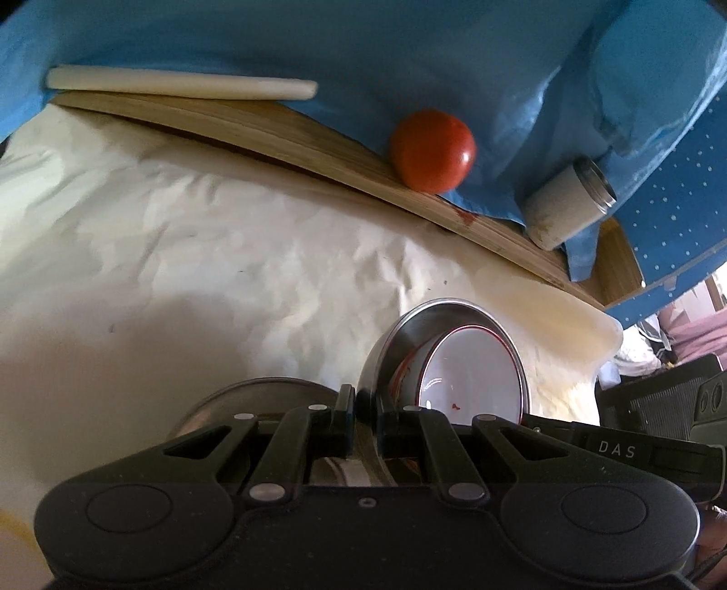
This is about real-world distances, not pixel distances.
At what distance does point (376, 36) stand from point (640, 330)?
6.994ft

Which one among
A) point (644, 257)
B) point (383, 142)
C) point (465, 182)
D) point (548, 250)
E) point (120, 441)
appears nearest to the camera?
point (120, 441)

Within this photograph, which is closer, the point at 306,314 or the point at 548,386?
the point at 306,314

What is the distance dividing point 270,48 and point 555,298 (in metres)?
0.396

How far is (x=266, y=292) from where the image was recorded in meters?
0.244

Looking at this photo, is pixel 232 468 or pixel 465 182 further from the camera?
pixel 465 182

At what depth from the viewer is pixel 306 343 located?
0.244 metres

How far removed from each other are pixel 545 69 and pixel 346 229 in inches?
8.72

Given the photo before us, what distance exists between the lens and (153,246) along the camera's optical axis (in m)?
0.211

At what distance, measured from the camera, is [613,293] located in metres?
0.386

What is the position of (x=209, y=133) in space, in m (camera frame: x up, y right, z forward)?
(0.134, -0.118, 0.209)

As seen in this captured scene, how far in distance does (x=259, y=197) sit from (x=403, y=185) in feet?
0.399

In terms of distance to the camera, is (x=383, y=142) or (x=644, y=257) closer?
(x=383, y=142)

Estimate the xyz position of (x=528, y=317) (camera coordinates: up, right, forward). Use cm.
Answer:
(-0.5, 19.3, 37.7)

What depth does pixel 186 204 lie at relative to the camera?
0.772 ft

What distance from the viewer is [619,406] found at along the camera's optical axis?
77.5 centimetres

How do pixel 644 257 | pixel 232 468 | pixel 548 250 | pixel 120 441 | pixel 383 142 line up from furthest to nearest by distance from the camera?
1. pixel 644 257
2. pixel 548 250
3. pixel 383 142
4. pixel 120 441
5. pixel 232 468

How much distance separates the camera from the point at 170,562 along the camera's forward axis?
0.117 feet

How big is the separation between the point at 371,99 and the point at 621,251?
15.53 inches

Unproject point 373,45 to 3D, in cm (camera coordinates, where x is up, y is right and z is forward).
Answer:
(21.1, 0.5, 20.7)

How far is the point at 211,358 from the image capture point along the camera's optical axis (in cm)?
20.5

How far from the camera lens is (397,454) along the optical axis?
0.342 ft

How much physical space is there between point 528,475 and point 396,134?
25.8cm
